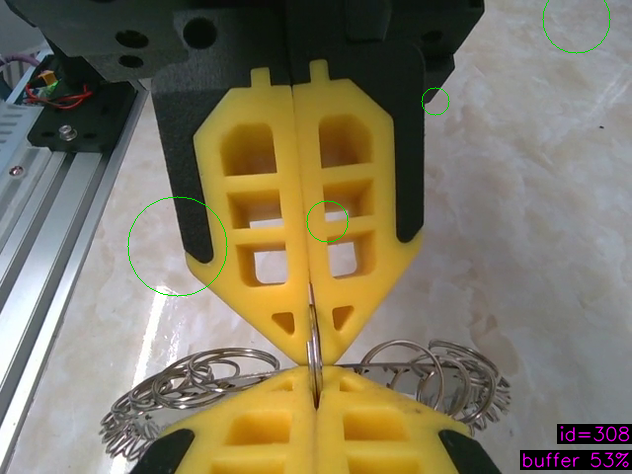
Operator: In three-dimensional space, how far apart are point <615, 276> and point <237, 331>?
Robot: About 271 mm.
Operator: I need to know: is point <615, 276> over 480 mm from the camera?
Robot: No.
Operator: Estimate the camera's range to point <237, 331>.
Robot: About 247 mm.
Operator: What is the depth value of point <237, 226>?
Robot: About 87 mm.
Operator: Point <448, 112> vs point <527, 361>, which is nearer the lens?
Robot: Point <527, 361>.
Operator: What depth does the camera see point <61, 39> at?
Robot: About 83 mm.
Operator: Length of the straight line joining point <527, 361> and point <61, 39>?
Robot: About 275 mm.
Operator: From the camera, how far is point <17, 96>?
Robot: About 369 mm.
